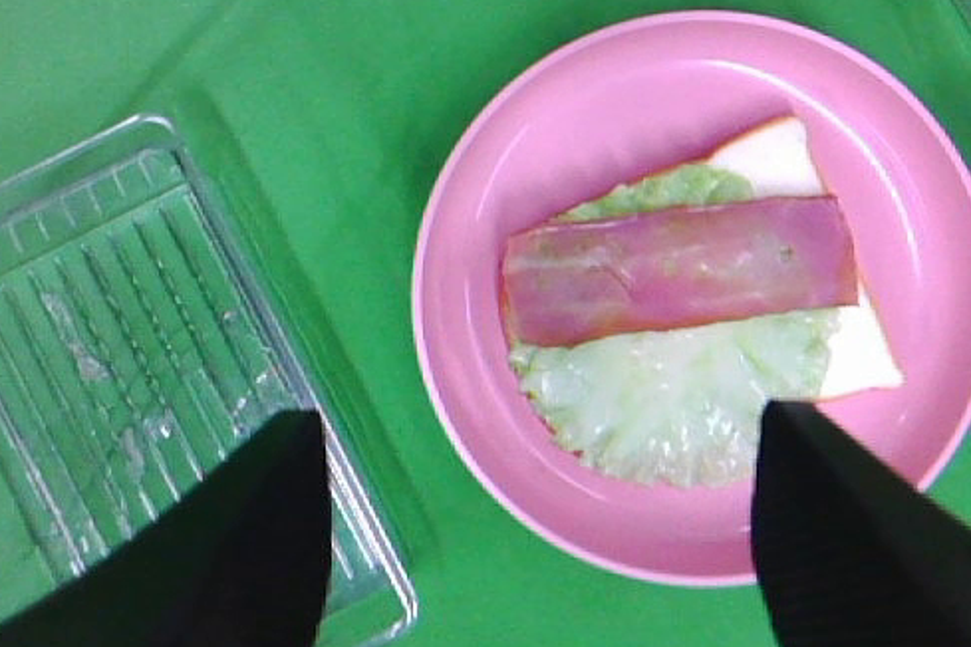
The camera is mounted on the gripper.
Forward distance along the gripper's axis, fingertips to the bacon strip located at 668,268 in centimeters? Leave out the unit. 22
Along the gripper's forward direction, how far do the fingertips have left to the tray located at 98,344 in centimeters? Leave out the unit. 23
Which side of the fingers is the tray located at 98,344 on, and how far over in centimeters? Leave out the unit. Positive means right. -16
Measured only along the gripper's pointing direction, how far away from the fingertips is the plate located at 642,96 in centimeters? Leave out the unit. 26
Say whether the arm needs to shift left or right to align with the plate located at 642,96. right
Gripper pointing at the bacon strip located at 668,268 with under 5.1 centimetres of offset from its axis? True or false? False
